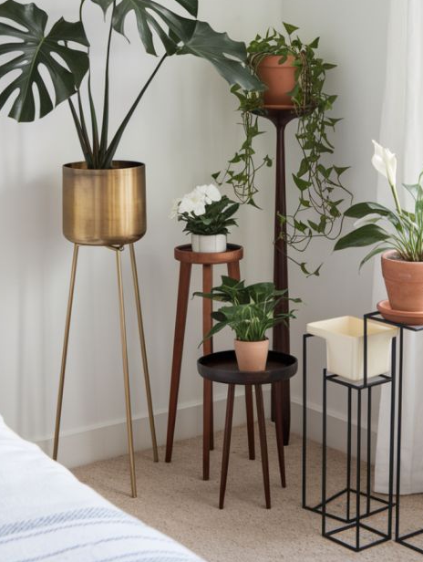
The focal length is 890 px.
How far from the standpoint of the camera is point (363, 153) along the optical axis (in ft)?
9.92

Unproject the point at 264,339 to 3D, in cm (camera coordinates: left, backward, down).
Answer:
(-16, -267, 18)

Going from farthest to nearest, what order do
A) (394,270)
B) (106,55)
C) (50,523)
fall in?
1. (106,55)
2. (394,270)
3. (50,523)

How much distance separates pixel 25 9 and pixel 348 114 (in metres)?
1.16

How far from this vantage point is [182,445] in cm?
330

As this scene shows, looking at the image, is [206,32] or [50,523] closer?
[50,523]

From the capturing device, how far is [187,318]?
3.31 m

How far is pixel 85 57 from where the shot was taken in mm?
2396

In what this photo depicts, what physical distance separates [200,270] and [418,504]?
113 cm

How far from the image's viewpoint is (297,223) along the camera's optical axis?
3.06 m

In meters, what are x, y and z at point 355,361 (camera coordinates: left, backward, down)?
(-0.40, -2.48, 0.22)

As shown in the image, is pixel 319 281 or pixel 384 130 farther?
pixel 319 281

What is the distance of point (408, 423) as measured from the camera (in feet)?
8.90

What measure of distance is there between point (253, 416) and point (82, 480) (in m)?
0.72

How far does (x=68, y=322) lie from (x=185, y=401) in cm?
69

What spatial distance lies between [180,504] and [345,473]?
60 centimetres

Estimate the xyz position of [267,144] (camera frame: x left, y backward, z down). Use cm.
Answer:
(-21, -338, -52)

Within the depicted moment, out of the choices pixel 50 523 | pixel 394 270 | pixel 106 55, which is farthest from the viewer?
pixel 106 55

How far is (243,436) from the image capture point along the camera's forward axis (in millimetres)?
3378

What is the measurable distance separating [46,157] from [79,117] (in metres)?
0.21

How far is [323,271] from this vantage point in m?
3.25

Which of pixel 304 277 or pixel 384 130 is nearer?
pixel 384 130

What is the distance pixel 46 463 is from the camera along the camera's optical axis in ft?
5.26
